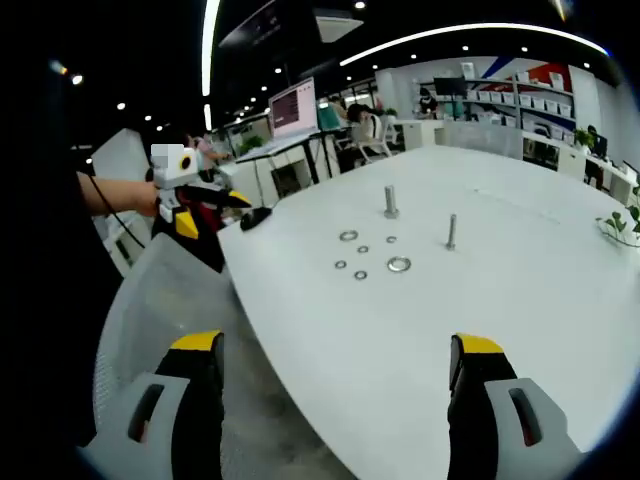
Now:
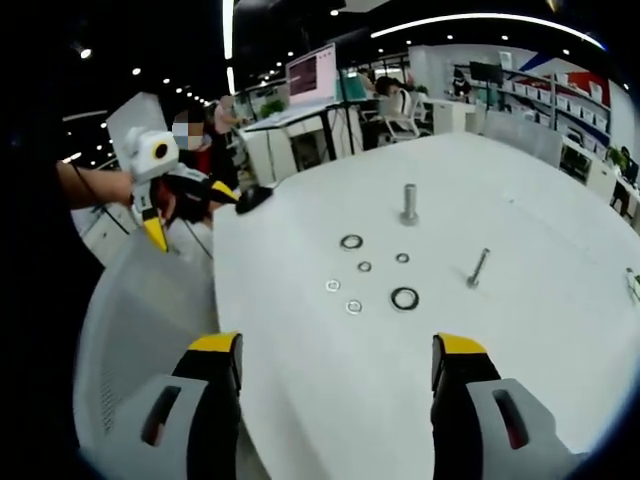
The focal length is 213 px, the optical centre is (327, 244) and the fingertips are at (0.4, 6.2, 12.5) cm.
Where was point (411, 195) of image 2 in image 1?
[390, 194]
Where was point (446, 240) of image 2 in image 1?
[425, 223]
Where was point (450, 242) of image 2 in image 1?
[429, 224]
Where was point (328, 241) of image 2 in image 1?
[328, 238]
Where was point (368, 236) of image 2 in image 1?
[361, 230]
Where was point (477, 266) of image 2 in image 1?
[450, 230]
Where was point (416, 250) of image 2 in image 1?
[402, 234]
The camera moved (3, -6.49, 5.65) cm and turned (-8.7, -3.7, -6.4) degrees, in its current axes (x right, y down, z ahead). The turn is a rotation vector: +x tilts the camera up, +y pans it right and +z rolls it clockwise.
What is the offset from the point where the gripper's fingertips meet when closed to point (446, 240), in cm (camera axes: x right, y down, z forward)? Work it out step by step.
Match in image 1: (425, 223)
Lens distortion: noticeable, but triangulation still works here
Corrected for the turn = (425, 223) rotated by (8.7, 3.7, 6.4) degrees = (448, 201)
Shift in y = 201 − 240 = -39 px
Pixels from centre = 201 − 244 = -43 px
Depth = (focal length × move down − pixels from centre × move ahead) ÷ shift = (213 × (-6.49) − (-43) × 5.65) ÷ (-39) = (-1382.37 − (-242.95)) ÷ (-39) = -1139.42 ÷ (-39) = 29.2 cm
Right of the camera ≈ 18.3 cm
Down from the camera ≈ -0.7 cm
From the fingertips = (right, down, depth) − fingertips = (18.3, -0.7, 29.2) − (0.4, 6.2, 12.5) = (17.9, -6.9, 16.7) cm
Between the fingers? no
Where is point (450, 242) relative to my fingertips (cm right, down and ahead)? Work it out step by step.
Match in image 1: (429, 224)
Lens distortion: noticeable, but triangulation still works here
Corrected for the turn = (429, 224) rotated by (8.7, 3.7, 6.4) degrees = (453, 203)
Shift in y = 203 − 242 = -39 px
Pixels from centre = 203 − 244 = -41 px
Depth = (focal length × move down − pixels from centre × move ahead) ÷ shift = (213 × (-6.49) − (-41) × 5.65) ÷ (-39) = (-1382.37 − (-231.65)) ÷ (-39) = -1150.72 ÷ (-39) = 29.5 cm
Right of the camera ≈ 19.3 cm
Down from the camera ≈ -0.4 cm
From the fingertips = (right, down, depth) − fingertips = (19.3, -0.4, 29.5) − (0.4, 6.2, 12.5) = (18.9, -6.6, 17.0) cm
Between the fingers? no
